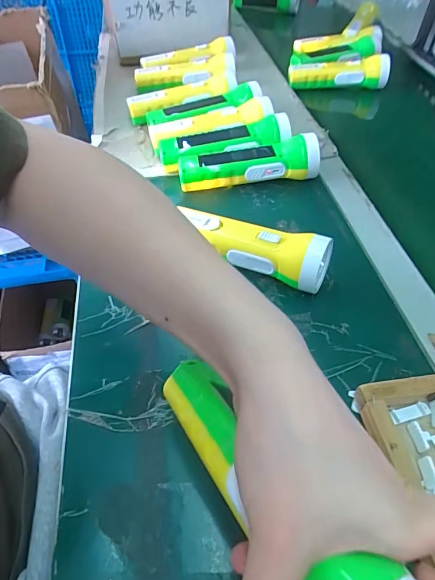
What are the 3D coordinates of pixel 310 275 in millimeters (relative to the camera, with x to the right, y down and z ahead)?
(83, -13, 346)

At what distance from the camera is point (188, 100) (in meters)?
0.563

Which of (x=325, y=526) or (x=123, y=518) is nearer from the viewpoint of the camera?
(x=325, y=526)

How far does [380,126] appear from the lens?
2.372ft

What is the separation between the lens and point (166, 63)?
647 mm

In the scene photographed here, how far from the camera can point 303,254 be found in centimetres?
34.4

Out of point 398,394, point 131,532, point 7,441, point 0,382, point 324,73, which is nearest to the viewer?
point 131,532

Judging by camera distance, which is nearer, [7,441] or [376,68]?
[7,441]

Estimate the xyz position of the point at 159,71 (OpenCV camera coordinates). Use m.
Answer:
(-0.095, -0.356, 0.631)

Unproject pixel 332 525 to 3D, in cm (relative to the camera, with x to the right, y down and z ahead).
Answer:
(4.3, 8.8, 14.5)

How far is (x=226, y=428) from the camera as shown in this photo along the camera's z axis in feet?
0.680

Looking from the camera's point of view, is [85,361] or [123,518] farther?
[85,361]

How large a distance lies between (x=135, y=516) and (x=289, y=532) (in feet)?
0.479

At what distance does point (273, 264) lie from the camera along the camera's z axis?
0.352 meters

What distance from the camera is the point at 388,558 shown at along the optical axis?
149 millimetres

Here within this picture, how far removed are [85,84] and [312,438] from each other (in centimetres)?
159.4

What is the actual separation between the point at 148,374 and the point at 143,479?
0.080 meters

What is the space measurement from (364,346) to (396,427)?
0.073 meters

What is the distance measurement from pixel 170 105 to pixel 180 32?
0.990 ft

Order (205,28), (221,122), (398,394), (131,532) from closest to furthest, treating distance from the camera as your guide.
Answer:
(131,532), (398,394), (221,122), (205,28)

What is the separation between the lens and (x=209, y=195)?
0.477m

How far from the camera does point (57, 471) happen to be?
347 millimetres

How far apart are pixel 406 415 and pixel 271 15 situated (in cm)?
107.9
